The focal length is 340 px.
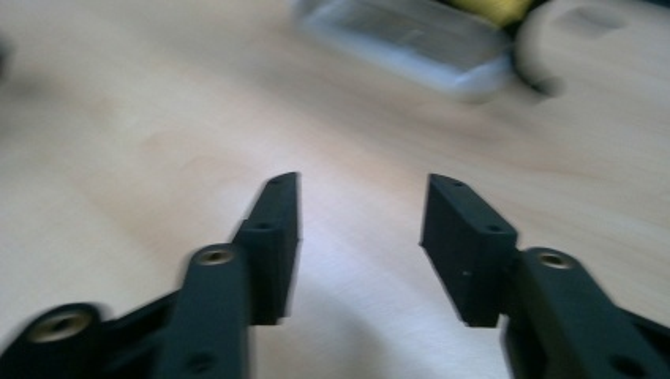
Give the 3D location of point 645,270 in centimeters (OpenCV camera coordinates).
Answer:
(14.9, 3.9, 16.3)

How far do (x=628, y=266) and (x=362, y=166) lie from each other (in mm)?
138

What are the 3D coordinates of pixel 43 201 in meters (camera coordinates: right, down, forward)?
(-0.134, 0.006, 0.157)

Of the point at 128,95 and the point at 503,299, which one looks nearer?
the point at 503,299

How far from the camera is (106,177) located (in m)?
0.168

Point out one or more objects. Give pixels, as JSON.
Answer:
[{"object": "clear container", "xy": [410, 37]}]

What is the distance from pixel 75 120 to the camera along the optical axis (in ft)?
0.630

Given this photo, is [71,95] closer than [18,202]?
No

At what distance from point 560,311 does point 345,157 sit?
146mm

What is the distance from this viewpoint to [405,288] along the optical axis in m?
0.145

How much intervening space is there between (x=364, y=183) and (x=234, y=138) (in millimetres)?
78

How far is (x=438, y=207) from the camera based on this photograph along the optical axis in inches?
3.64

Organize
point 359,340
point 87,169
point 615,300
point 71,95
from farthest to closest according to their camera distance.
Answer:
point 71,95
point 87,169
point 615,300
point 359,340

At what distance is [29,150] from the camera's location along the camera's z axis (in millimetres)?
176

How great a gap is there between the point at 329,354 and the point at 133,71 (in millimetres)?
216

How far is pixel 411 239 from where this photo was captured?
162mm

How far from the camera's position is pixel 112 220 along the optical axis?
153mm

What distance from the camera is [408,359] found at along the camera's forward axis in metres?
0.127
